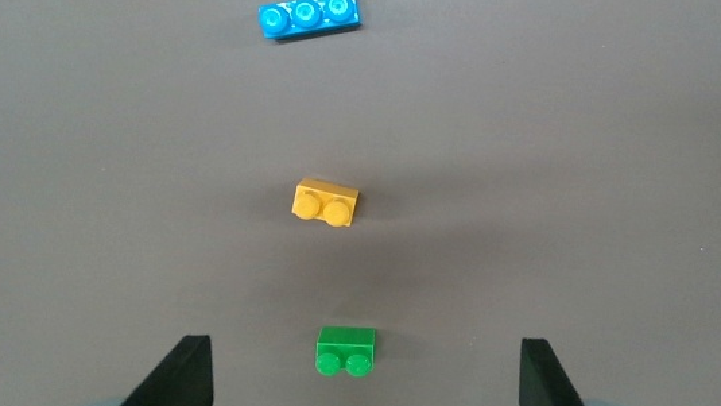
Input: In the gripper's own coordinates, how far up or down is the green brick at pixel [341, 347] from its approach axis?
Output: Down 186 millimetres
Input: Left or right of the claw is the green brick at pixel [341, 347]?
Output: Left
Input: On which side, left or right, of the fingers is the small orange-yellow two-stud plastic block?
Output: Left
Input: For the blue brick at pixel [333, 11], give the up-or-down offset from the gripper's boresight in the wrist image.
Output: Up 165 millimetres
